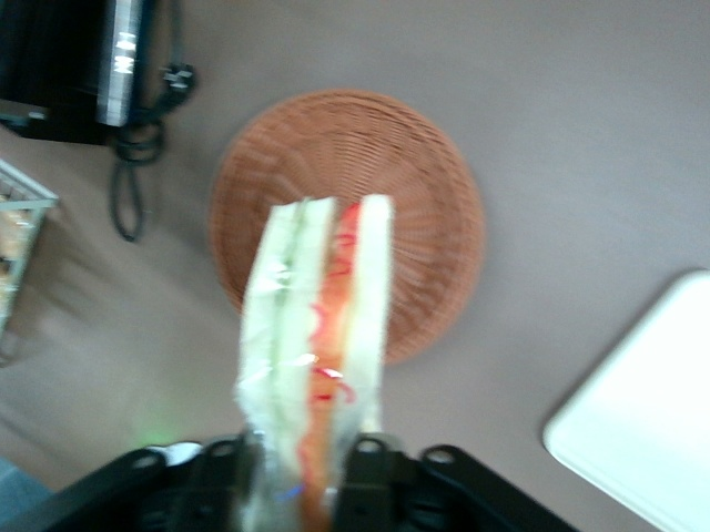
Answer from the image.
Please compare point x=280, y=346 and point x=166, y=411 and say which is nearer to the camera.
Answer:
Point x=280, y=346
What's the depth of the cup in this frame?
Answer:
I don't see the cup anywhere in the frame.
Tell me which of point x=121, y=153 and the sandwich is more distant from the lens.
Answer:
Point x=121, y=153
